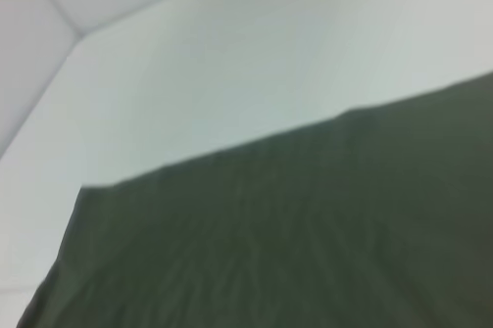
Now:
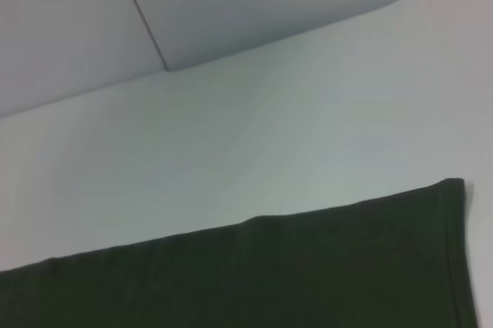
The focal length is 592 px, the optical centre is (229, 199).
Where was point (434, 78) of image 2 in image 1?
out of view
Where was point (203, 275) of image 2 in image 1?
[303, 169]
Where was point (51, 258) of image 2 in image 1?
[164, 165]
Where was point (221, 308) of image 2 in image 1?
[322, 198]
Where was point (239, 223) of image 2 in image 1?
[333, 116]
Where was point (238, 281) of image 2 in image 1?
[336, 172]
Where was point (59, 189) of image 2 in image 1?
[160, 99]
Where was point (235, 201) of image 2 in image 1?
[327, 95]
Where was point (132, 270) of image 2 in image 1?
[238, 170]
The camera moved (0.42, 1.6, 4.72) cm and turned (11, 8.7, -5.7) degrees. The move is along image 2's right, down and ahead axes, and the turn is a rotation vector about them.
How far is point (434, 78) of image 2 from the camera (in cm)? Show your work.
Match in image 1: out of view, so can't triangulate
Depth ≈ 59.7 cm
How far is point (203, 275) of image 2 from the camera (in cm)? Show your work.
Match in image 1: (303, 169)
Lens distortion: small
With the camera's turn undone = (303, 169) rotated by (-11, -8.7, 5.7) degrees = (210, 286)
Parallax in y = 286 - 275 = 11 px
Pixels from centre = 286 - 199 = 87 px
Depth = (focal length · move down - pixels from centre · move ahead) / parallax = (592 · 1.6 - 87 · 4.72) / 11 = (947.2 - 410.64) / 11 = 536.56 / 11 = 48.8 cm
